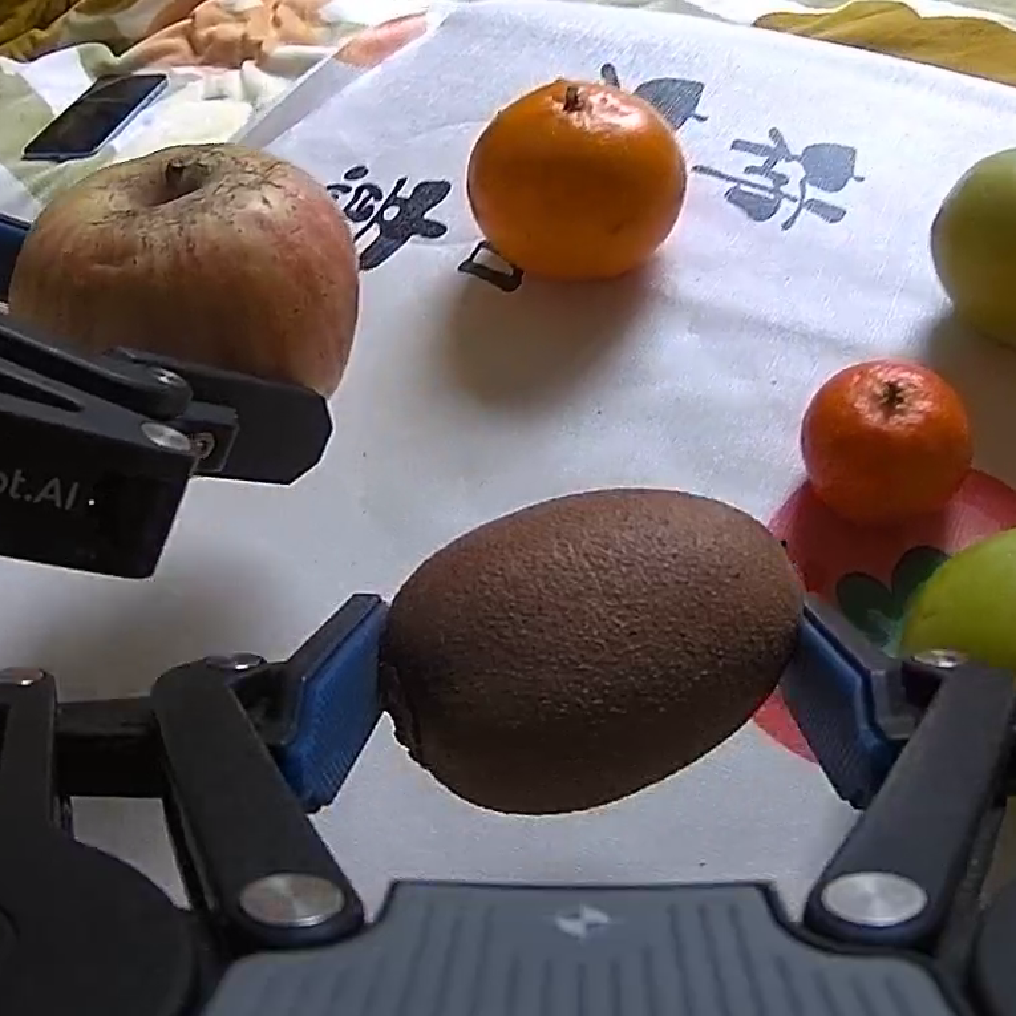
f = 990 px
How wide does the kiwi seen at (582, 643) measure? No need to be exact.
=> around 6 cm
Which one is closer to the lens, the apple seen at (206, 254) or the kiwi seen at (582, 643), in this image?
=> the kiwi
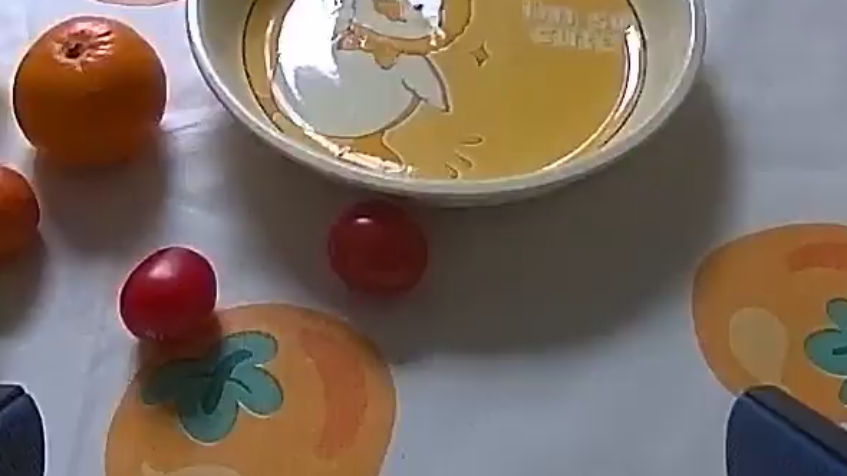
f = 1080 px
How wide does the cherry tomato seen at (373, 241) measure? No need to be exact.
=> around 3 cm
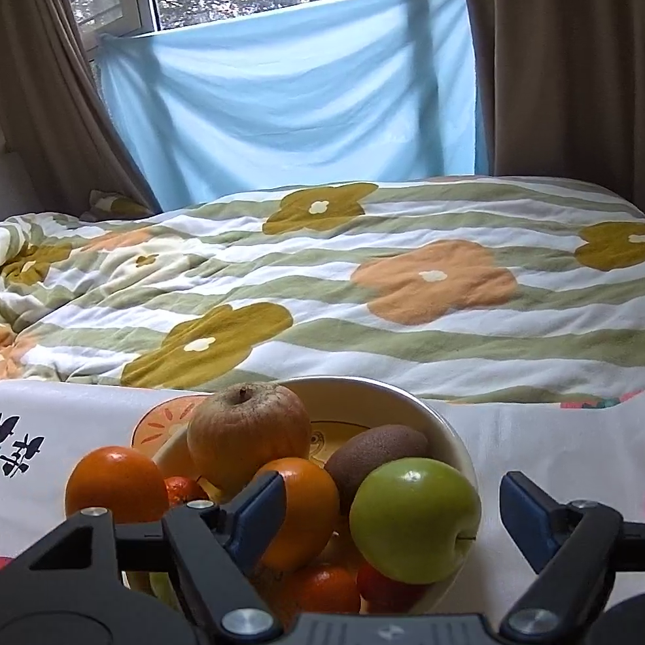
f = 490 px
How wide does the green apple seen at (416, 510) measure? No need to be exact.
=> around 5 cm
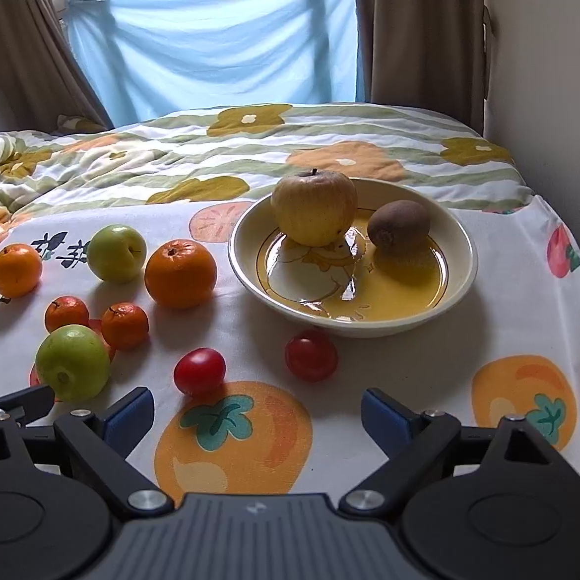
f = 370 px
How wide does the orange seen at (181, 269) measure? No need to be exact.
=> around 6 cm
